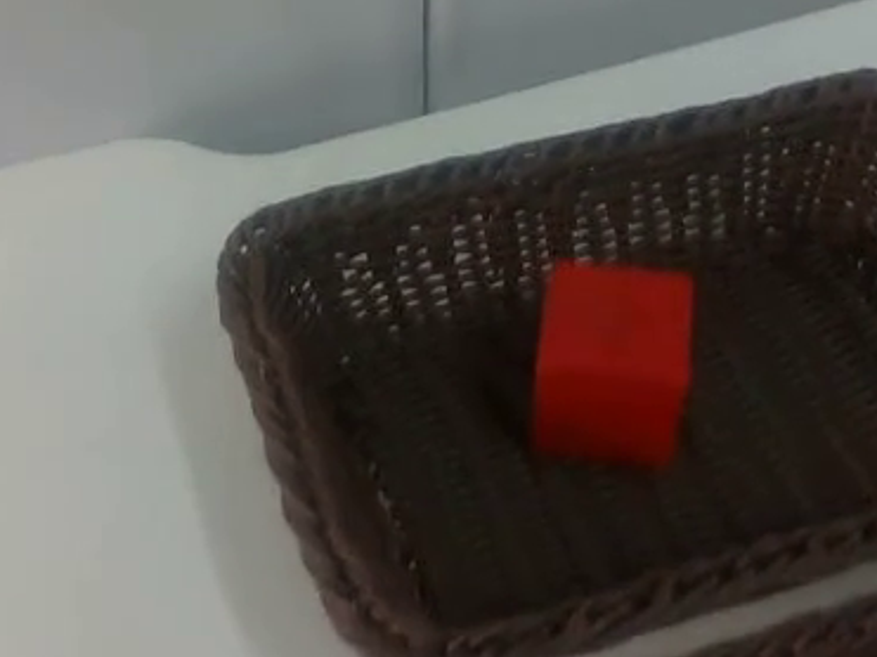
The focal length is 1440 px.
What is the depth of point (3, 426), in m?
0.53
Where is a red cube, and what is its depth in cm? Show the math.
Position in the image: (613, 350)
Endpoints: (603, 459), (624, 269)
Size in the image = sqrt((624 - 603)^2 + (459 - 269)^2) = 191 px
Real size: about 6.6 cm
Distance from the camera = focal length * real size / size in the image = 1440 * 6.6 / 191 = 49.8 cm
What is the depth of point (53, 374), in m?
0.55
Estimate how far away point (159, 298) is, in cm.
57.0
